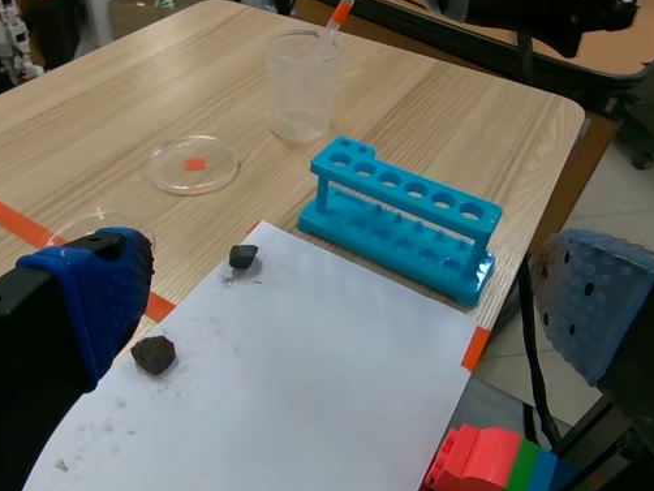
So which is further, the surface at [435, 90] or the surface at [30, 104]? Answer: Farther: the surface at [435, 90]
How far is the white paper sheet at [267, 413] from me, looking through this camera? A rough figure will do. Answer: Maybe 33cm.
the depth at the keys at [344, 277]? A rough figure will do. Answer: I'd need a view that shows the keys, and this one doesn't.
